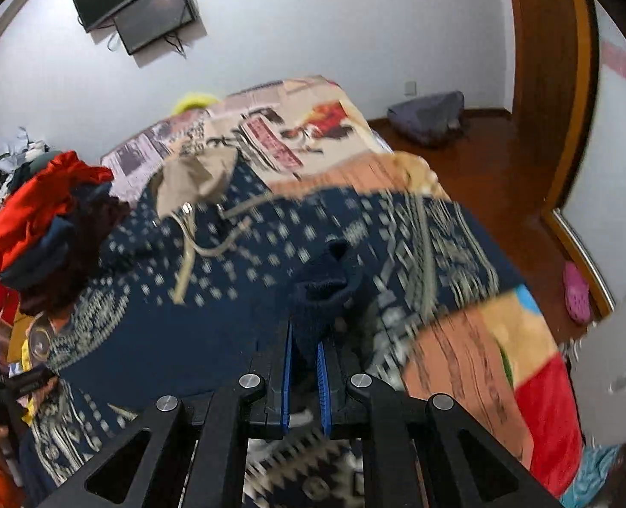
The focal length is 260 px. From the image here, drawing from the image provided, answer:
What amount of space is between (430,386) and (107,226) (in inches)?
18.92

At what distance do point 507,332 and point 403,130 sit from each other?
1370 mm

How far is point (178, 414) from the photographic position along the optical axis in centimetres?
5.5

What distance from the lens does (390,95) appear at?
4.451 feet

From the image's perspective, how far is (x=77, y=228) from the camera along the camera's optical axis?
0.283 metres

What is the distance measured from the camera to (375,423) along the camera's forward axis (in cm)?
5.6

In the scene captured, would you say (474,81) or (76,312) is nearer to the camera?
(76,312)

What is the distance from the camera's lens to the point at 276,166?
1.492ft

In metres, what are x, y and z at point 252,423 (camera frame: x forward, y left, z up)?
(0.060, 0.016, -0.046)

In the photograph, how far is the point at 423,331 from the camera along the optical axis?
0.516 feet

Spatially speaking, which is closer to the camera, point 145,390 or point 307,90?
point 145,390

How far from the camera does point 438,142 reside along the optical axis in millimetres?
1221

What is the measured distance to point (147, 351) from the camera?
206 millimetres

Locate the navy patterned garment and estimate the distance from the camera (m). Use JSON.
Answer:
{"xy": [205, 281], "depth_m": 0.265}

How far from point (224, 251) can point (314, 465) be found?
0.793 feet

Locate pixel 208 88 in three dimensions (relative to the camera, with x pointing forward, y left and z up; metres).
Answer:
(1.148, 0.555, 0.914)

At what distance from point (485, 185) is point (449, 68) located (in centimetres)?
87.4

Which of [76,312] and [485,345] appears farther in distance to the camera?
[76,312]
